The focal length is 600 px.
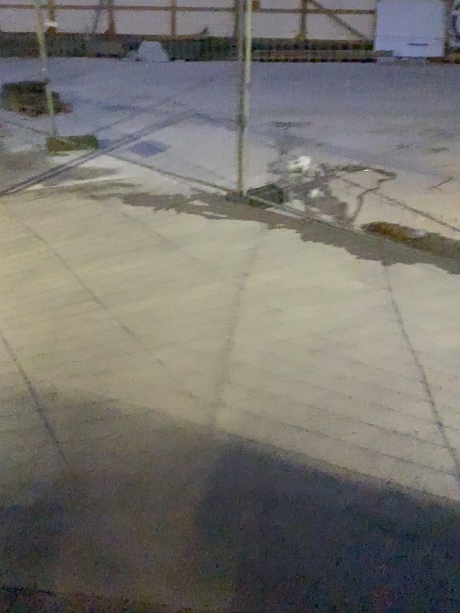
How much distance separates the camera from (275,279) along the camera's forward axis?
12.9 ft

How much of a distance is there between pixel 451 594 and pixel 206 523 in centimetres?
74

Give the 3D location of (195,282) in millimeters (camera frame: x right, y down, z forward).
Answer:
(-223, -158, 3906)

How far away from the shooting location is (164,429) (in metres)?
2.40

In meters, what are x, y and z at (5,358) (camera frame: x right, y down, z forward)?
(-1.11, 0.26, 3.00)

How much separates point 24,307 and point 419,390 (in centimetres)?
229

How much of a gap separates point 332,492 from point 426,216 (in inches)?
114

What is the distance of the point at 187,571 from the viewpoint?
174 cm

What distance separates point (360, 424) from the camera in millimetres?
2424

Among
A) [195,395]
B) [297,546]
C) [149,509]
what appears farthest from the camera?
[195,395]

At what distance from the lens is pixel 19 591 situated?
1675 millimetres

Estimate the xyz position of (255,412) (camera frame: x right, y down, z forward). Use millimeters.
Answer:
(105, 441, 2504)

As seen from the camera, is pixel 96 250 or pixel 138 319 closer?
pixel 138 319

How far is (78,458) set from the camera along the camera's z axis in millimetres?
2230

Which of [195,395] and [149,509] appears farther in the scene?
[195,395]

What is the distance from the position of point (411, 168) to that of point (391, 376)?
2.17m

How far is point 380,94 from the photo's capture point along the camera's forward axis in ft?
14.4

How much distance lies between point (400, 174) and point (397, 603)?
345 cm

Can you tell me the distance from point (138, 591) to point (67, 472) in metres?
0.61

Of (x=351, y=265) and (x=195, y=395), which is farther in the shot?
(x=351, y=265)

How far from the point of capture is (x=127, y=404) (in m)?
2.58

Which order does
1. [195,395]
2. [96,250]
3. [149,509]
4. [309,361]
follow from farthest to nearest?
[96,250] → [309,361] → [195,395] → [149,509]

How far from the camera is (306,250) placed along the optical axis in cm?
445
